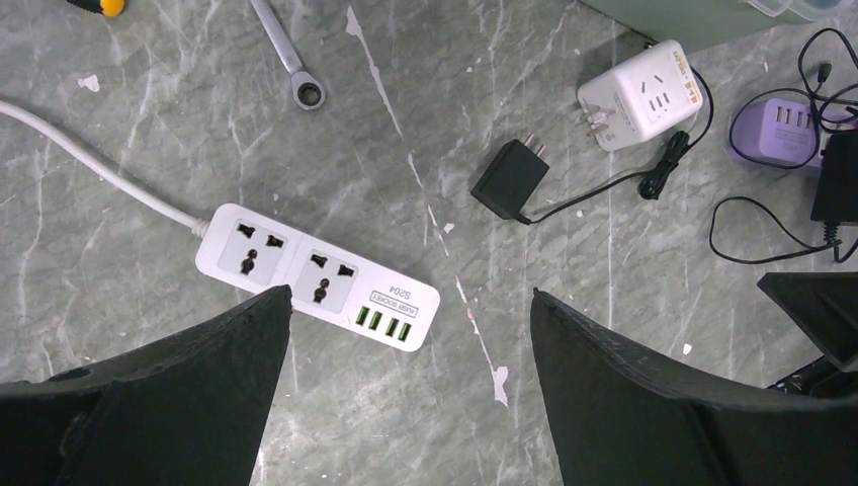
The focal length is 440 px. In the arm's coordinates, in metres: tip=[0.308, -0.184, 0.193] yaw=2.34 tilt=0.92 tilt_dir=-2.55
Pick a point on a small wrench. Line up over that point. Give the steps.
Small wrench: at (308, 91)
Spot straight below the gripper: (369, 273)
Gap right in the image: about -0.042 m
Gap up in the image: about 0.127 m
Image right, in the arm's axes = (cos(yaw), sin(yaw)) = (cos(2.34), sin(2.34)) = (-0.696, 0.718)
Image up, in the arm's axes = (-sin(yaw), cos(yaw)) = (-0.718, -0.696)
Move = gap right * image right + gap up * image up = -0.042 * (-0.696, 0.718) + 0.127 * (-0.718, -0.696) = (-0.062, -0.119) m
New position = tip + move = (0.308, -0.184) + (-0.062, -0.119) = (0.246, -0.303) m
Distance to move = sqrt((-0.062)^2 + (-0.119)^2) = 0.134 m
Lined up already (within 0.02 m)? 0.134 >= 0.02, so no
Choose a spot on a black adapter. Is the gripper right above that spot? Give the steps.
Black adapter: at (510, 179)
Spot straight below the gripper: (369, 273)
Gap right in the image: about 0.101 m
Gap up in the image: about 0.067 m
Image right, in the arm's axes = (cos(yaw), sin(yaw)) = (cos(2.34), sin(2.34)) = (-0.696, 0.718)
Image up, in the arm's axes = (-sin(yaw), cos(yaw)) = (-0.718, -0.696)
Move = gap right * image right + gap up * image up = 0.101 * (-0.696, 0.718) + 0.067 * (-0.718, -0.696) = (-0.118, 0.026) m
New position = tip + move = (0.308, -0.184) + (-0.118, 0.026) = (0.190, -0.158) m
Distance to move = sqrt((-0.118)^2 + 0.026^2) = 0.121 m
Lined up (within 0.02 m)? 0.121 >= 0.02, so no
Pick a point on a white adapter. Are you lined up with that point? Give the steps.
White adapter: at (641, 96)
Spot straight below the gripper: (369, 273)
Gap right in the image: about 0.183 m
Gap up in the image: about 0.123 m
Image right, in the arm's axes = (cos(yaw), sin(yaw)) = (cos(2.34), sin(2.34)) = (-0.696, 0.718)
Image up, in the arm's axes = (-sin(yaw), cos(yaw)) = (-0.718, -0.696)
Move = gap right * image right + gap up * image up = 0.183 * (-0.696, 0.718) + 0.123 * (-0.718, -0.696) = (-0.216, 0.046) m
New position = tip + move = (0.308, -0.184) + (-0.216, 0.046) = (0.092, -0.138) m
Distance to move = sqrt((-0.216)^2 + 0.046^2) = 0.221 m
Lined up (within 0.02 m)? 0.221 >= 0.02, so no
